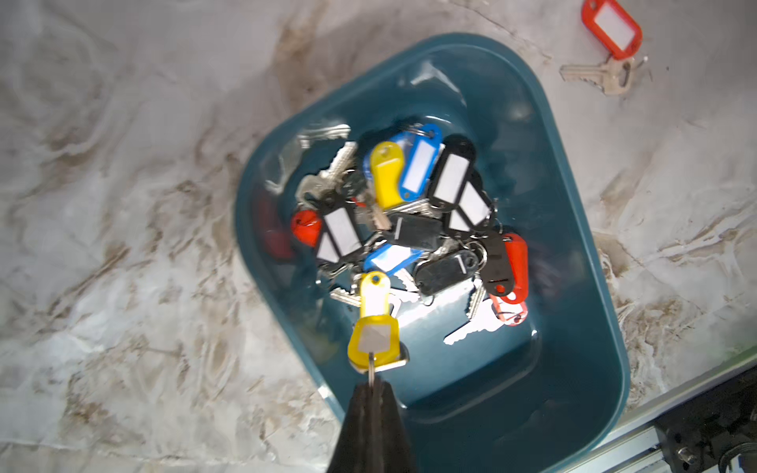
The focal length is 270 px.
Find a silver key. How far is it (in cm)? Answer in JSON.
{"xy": [485, 321], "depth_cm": 21.5}
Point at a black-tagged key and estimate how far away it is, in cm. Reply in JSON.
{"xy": [437, 274], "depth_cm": 19.9}
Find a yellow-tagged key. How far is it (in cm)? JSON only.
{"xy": [387, 156], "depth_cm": 16.8}
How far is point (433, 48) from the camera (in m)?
0.116
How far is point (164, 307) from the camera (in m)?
0.198
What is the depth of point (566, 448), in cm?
17.2
